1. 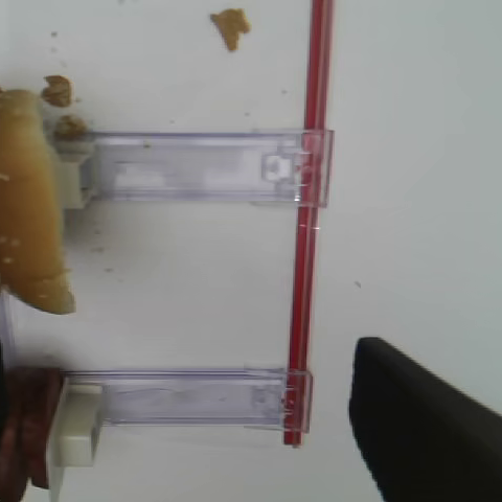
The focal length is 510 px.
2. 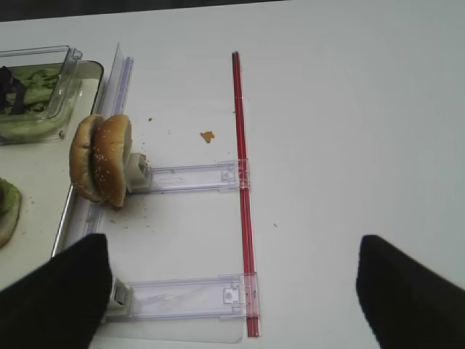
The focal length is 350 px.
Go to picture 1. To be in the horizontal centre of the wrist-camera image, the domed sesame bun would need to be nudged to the right.
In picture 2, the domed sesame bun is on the left.
